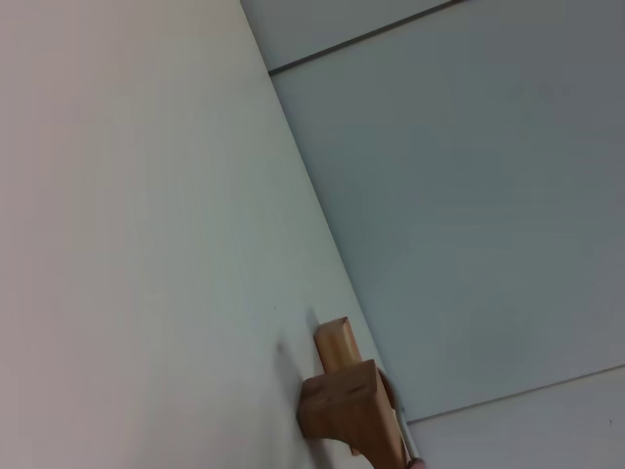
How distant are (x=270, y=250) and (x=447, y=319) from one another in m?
0.354

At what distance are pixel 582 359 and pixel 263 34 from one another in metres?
0.446

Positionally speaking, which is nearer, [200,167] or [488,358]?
[200,167]

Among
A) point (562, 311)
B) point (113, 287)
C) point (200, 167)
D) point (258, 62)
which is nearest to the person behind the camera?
point (113, 287)

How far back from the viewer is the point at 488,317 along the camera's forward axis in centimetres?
58.6

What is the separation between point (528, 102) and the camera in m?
0.546

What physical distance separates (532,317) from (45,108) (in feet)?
1.804

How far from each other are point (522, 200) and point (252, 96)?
0.983 ft

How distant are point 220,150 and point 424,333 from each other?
402mm

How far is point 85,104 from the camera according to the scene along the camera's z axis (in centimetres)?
13.7

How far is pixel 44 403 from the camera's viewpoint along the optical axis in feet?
0.289

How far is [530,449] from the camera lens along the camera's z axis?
2.127ft

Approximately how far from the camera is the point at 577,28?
0.532 m

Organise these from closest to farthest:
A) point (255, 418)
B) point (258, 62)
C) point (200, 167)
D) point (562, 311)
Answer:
point (255, 418), point (200, 167), point (258, 62), point (562, 311)

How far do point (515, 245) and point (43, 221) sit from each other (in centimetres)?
52.7

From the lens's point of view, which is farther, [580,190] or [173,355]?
[580,190]

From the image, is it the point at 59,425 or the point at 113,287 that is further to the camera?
the point at 113,287

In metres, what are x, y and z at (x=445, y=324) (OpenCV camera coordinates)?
(0.138, 0.087, 0.591)

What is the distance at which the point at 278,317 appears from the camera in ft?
0.814

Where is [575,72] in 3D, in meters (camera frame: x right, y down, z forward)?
(0.242, -0.148, 0.540)

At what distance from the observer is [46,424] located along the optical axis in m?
0.087

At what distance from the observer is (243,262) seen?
0.735 feet

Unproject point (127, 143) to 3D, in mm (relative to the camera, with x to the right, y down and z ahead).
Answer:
(-46, -24, 153)
